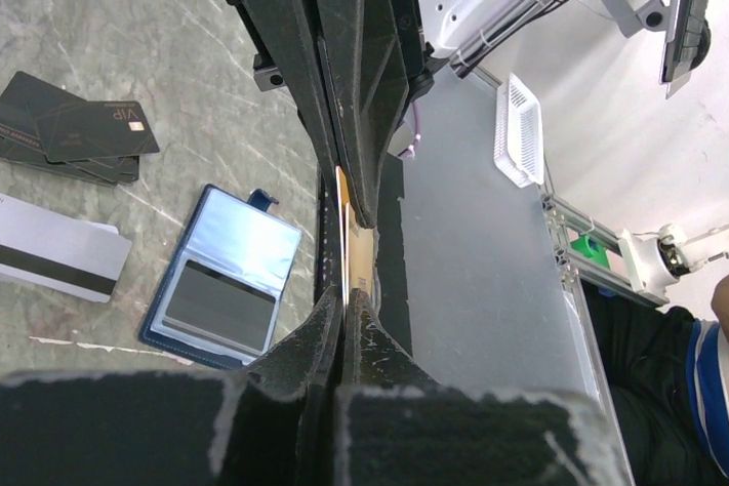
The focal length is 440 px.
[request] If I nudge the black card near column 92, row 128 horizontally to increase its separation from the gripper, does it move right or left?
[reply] left
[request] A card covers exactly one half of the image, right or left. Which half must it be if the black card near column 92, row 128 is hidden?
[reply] left
